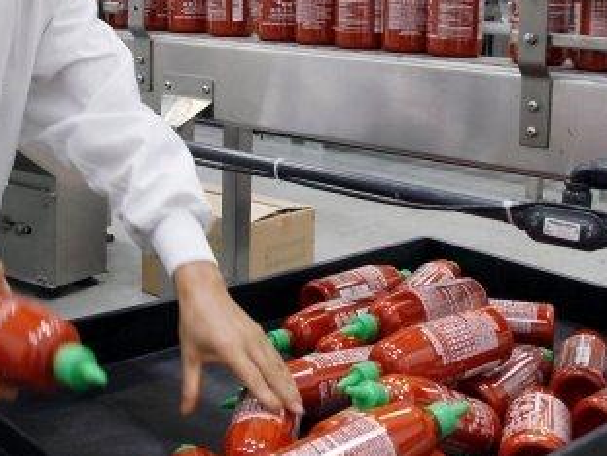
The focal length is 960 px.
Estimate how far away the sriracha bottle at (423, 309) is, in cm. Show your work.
Opposite edges: (342, 330), (480, 284)
True size ≈ 20.2 cm
Size in the image = √((480 - 342)² + (330 - 284)²) = 145 px
Distance = focal length × true size / size in the image = 960 × 20.2 / 145 = 133.7 cm
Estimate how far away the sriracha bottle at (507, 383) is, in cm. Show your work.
Opposite edges: (480, 401), (551, 350)
True size ≈ 11.1 cm
Size in the image = √((551 - 480)² + (401 - 350)²) = 87 px
Distance = focal length × true size / size in the image = 960 × 11.1 / 87 = 122.5 cm
